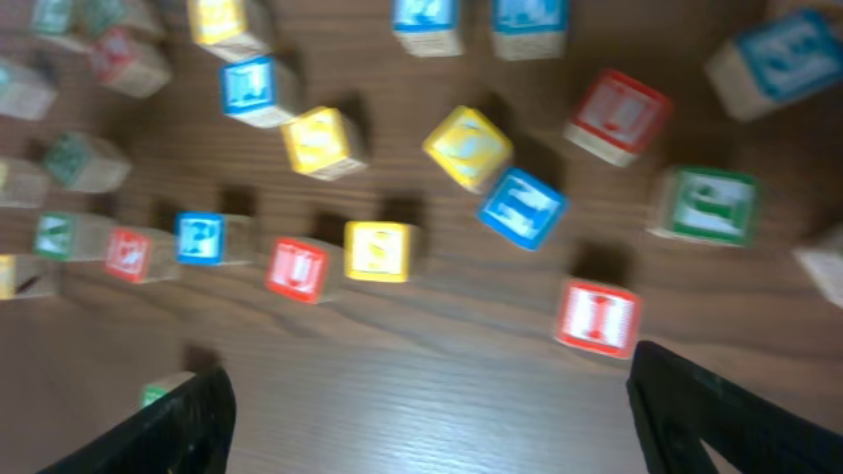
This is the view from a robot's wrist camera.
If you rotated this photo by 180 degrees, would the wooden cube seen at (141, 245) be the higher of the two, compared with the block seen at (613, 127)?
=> Yes.
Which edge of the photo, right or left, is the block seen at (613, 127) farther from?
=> Left.
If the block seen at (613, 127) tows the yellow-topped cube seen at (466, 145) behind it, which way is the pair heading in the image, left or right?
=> Right.
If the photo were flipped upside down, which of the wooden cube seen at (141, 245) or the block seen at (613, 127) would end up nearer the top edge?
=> The wooden cube.
